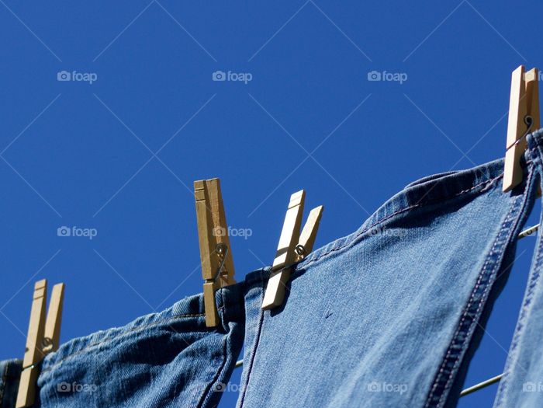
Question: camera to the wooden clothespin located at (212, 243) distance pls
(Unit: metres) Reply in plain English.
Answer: Roughly 0.868 metres.

